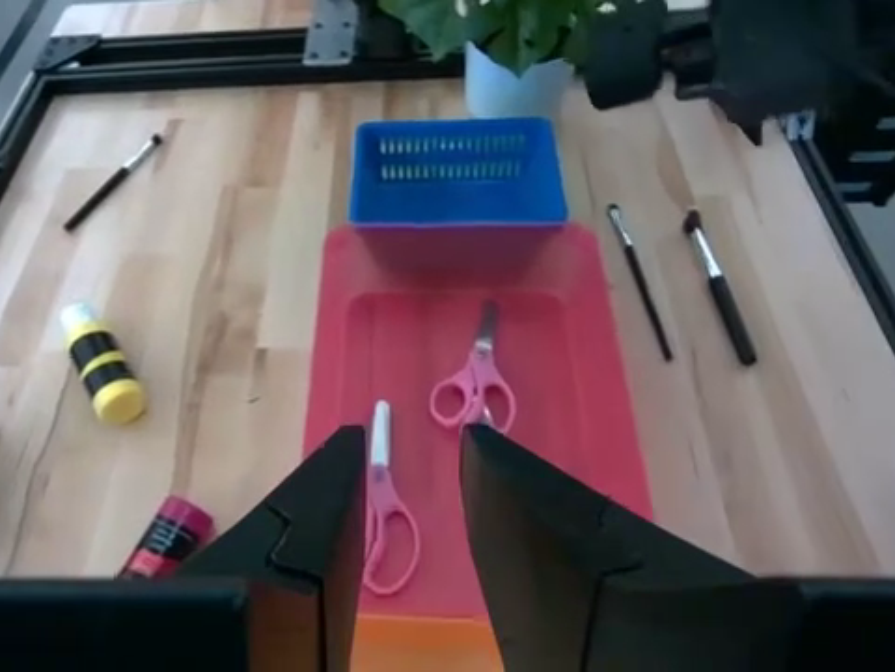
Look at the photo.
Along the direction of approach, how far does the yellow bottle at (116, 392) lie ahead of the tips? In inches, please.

Roughly 10.8 in

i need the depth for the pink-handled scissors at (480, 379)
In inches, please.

Roughly 16.2 in

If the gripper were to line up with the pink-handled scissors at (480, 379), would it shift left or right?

Right

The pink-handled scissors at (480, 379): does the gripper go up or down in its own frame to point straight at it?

Down

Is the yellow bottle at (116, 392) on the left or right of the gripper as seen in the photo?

Left

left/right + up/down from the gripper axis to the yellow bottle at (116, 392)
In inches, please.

6.9 in to the left, 4.6 in down

